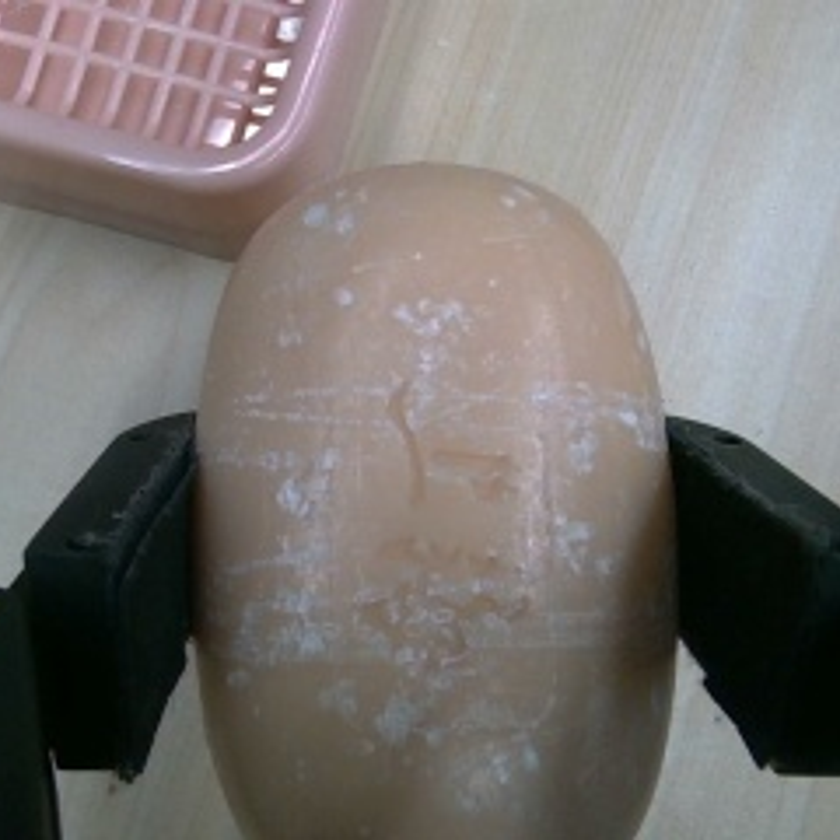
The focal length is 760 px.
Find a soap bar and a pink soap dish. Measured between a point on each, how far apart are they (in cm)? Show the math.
Soap bar: at (435, 603), depth ≈ 7.1 cm
Pink soap dish: at (138, 113), depth ≈ 14.6 cm
Gap across the image ≈ 9.1 cm
Depth gap = 14.6 - 7.1 = 7.5 cm
Distance = √(gap across the image² + depth gap²) = √(9.1² + 7.5²) = 11.8 cm
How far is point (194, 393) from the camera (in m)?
0.16
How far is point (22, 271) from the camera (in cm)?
16.1
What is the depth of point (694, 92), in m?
0.17
